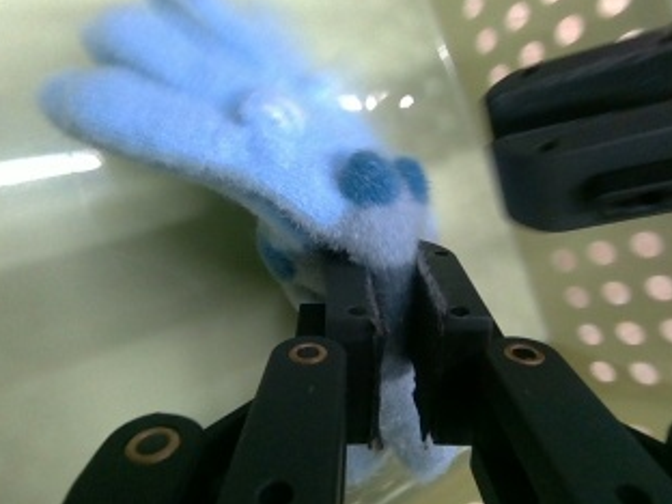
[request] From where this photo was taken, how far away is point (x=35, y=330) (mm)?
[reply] 127
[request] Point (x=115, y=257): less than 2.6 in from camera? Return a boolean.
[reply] false
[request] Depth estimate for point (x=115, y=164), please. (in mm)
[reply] 141
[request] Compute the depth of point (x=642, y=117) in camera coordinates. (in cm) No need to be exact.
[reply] 9
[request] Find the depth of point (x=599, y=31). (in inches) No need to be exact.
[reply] 6
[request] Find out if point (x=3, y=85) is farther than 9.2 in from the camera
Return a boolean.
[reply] false
